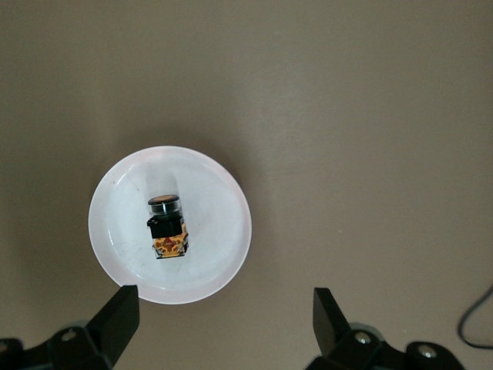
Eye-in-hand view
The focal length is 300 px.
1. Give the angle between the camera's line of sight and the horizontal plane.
Approx. 83 degrees
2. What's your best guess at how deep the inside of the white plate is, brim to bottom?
Approx. 1.3 centimeters
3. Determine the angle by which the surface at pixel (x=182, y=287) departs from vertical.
Approx. 69 degrees
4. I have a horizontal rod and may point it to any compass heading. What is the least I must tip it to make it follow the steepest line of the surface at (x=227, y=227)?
Approx. 7 degrees
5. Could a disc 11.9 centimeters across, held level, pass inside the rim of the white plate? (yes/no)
Yes
